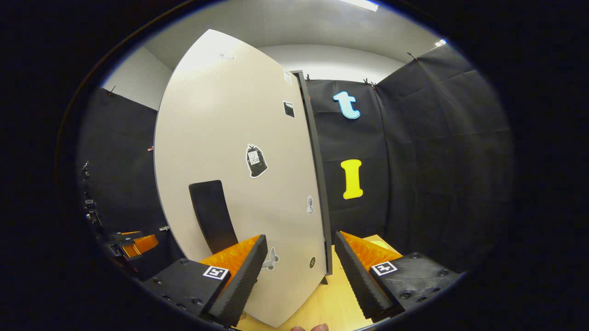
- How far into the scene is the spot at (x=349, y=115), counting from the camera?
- Roughly 85.2 centimeters.
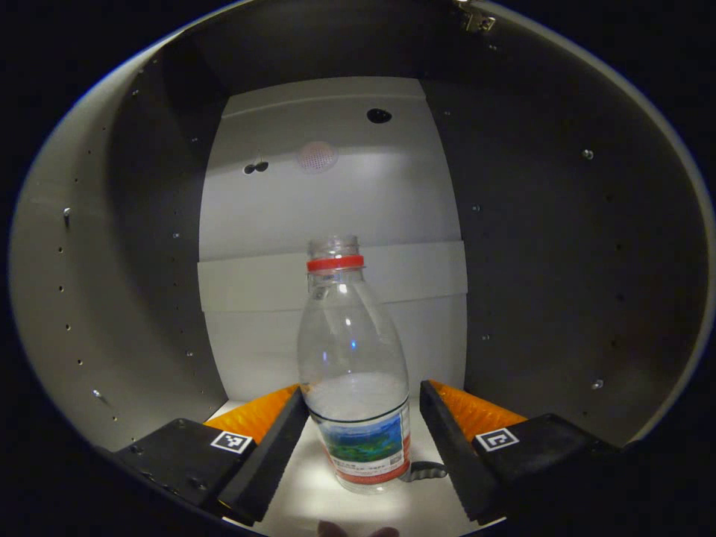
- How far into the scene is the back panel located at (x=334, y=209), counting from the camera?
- Roughly 25.0 centimeters.
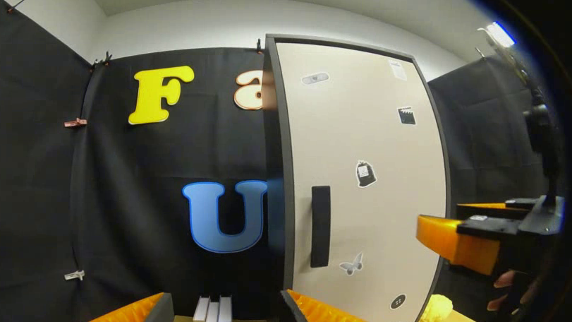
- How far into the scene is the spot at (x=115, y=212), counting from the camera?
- Roughly 62.0 centimeters.
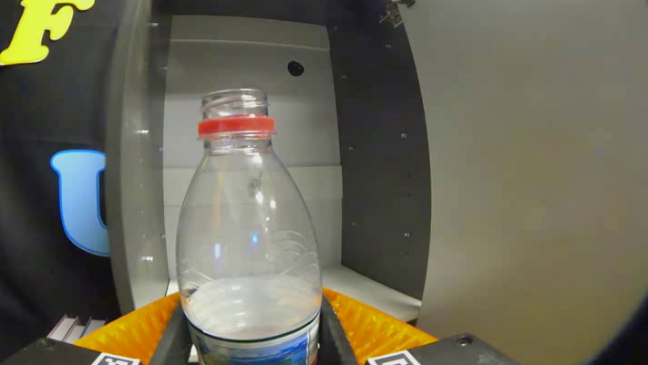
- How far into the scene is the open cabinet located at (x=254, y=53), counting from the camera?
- Roughly 49.6 centimeters.
